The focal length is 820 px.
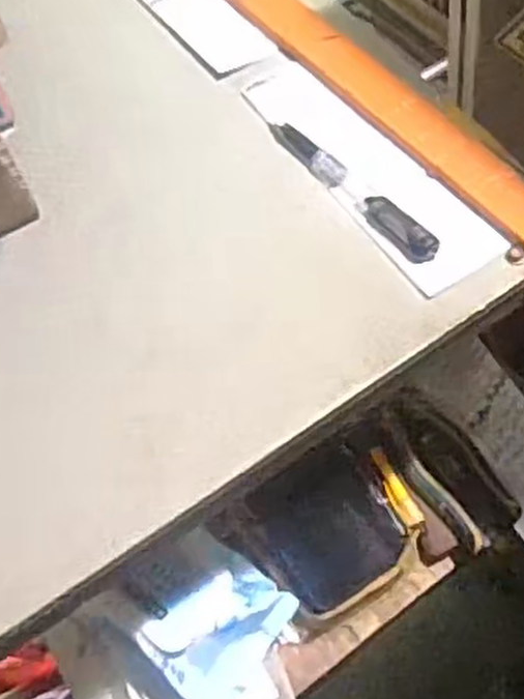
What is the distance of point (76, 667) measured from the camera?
648 mm

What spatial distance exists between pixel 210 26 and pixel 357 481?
0.349 metres

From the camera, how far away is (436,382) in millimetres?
655

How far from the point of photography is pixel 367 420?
64.9 centimetres

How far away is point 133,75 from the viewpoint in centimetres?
57.6

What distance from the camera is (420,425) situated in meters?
0.643

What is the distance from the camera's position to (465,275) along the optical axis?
44.3 cm

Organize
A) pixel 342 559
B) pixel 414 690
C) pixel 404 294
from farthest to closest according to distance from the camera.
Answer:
pixel 414 690, pixel 342 559, pixel 404 294

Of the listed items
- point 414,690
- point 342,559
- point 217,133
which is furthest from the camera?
point 414,690

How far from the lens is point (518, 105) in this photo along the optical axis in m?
0.556

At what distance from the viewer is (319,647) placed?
0.611m

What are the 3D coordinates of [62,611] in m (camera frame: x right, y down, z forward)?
(-0.093, 0.127, 0.422)

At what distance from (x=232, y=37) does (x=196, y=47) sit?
1.03 inches

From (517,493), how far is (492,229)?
24.7 cm

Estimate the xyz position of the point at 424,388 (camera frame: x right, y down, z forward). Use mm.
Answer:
(134, 32, 656)

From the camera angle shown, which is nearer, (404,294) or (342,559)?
(404,294)

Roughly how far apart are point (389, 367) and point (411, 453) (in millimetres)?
217

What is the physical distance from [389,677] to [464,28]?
2.791ft

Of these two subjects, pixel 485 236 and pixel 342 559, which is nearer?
pixel 485 236

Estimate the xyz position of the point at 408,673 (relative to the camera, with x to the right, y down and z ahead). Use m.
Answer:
(0.199, 0.430, 1.080)

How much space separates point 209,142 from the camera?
0.536 metres

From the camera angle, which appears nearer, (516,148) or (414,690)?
(516,148)

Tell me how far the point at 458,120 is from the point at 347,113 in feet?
0.231
